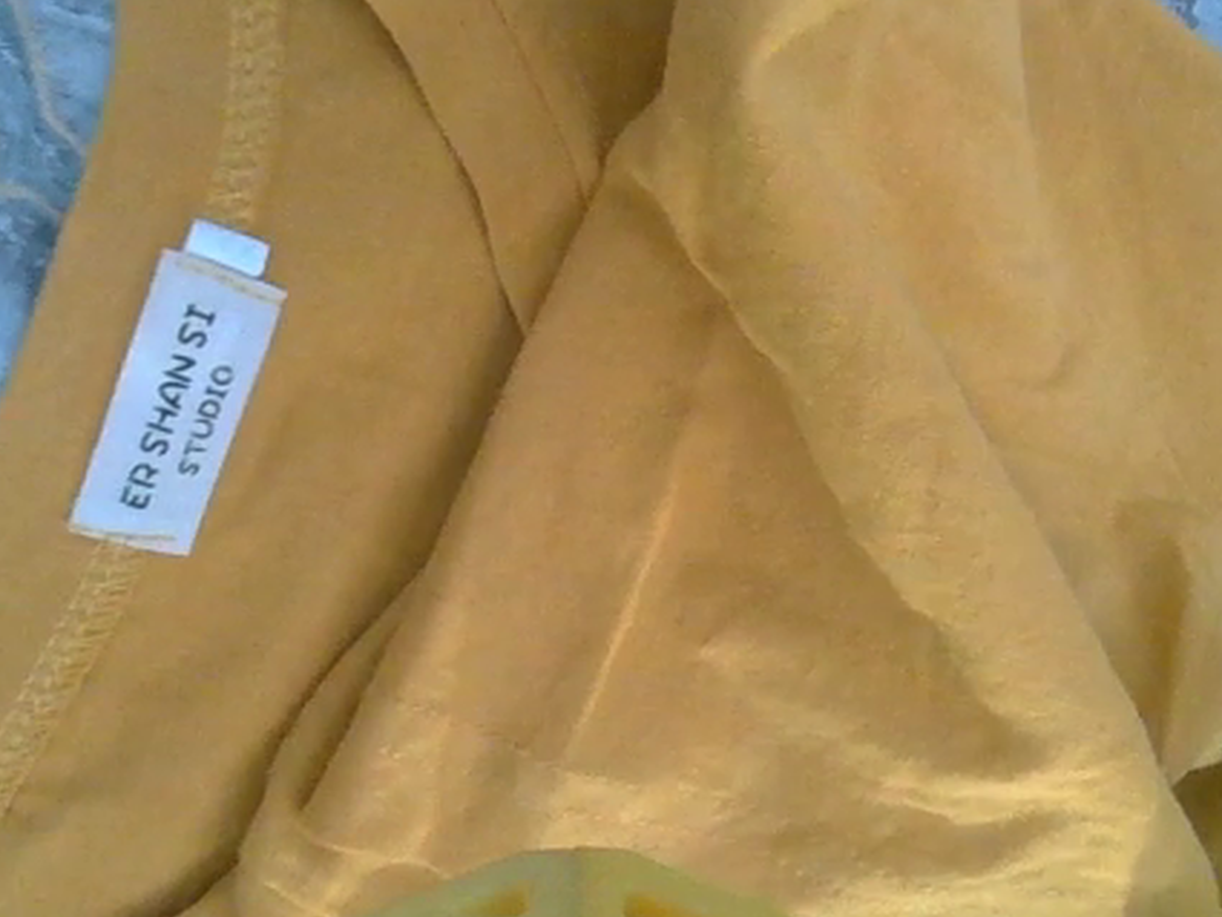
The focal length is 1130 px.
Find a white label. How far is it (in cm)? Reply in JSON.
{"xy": [211, 317], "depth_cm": 15.0}
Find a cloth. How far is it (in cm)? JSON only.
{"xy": [843, 458], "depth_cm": 14.8}
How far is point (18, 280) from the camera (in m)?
0.15
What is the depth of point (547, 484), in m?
0.16
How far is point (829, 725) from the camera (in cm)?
16.9
